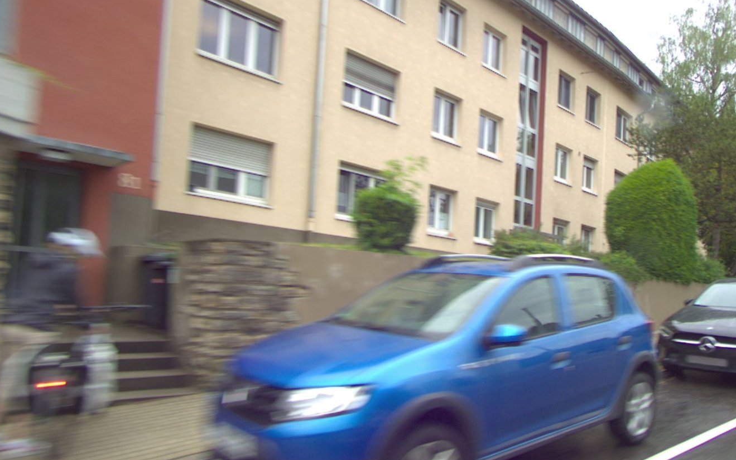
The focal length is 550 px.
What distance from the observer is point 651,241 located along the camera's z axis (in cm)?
1134

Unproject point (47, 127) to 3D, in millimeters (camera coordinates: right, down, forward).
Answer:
(-4677, -1438, 8712)

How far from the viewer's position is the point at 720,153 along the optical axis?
14458mm

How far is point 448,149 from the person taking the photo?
16609mm

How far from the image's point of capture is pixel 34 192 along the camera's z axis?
877cm

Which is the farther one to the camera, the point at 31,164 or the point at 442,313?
the point at 31,164

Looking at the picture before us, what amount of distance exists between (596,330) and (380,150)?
36.5 ft

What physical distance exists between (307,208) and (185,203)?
2853 millimetres

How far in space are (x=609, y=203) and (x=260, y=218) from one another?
795cm

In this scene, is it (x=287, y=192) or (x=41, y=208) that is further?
(x=287, y=192)

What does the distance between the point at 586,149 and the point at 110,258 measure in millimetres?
18505

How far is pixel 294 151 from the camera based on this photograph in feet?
43.1

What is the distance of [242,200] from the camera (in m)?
12.5

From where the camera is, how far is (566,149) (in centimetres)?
2159

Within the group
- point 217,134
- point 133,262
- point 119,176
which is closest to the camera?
point 133,262

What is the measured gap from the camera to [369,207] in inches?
299

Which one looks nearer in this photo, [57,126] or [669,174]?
[57,126]

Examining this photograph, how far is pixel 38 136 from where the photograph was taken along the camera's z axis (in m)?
8.60

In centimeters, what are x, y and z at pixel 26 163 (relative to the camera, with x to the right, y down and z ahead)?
(-499, -92, 870)

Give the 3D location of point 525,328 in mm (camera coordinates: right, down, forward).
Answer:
(1274, 761, 4343)

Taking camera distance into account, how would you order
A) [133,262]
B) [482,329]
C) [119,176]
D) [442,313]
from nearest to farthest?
[482,329]
[442,313]
[133,262]
[119,176]

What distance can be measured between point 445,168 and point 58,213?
1037cm

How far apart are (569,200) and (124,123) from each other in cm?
1645
